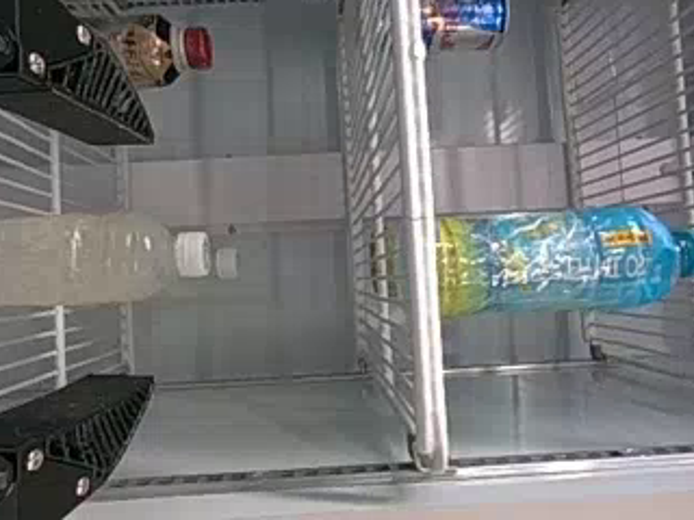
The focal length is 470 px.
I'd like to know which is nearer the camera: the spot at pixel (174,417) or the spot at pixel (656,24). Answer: spot at pixel (174,417)
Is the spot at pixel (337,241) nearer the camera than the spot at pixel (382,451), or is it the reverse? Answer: spot at pixel (382,451)
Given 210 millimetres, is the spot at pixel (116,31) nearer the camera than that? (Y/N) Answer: N
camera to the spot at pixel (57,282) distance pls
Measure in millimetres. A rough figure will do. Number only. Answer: 280
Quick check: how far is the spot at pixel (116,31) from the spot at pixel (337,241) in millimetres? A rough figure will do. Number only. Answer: 331
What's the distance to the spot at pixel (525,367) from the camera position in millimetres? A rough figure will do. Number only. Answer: 573
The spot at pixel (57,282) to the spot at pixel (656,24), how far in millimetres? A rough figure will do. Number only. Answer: 619
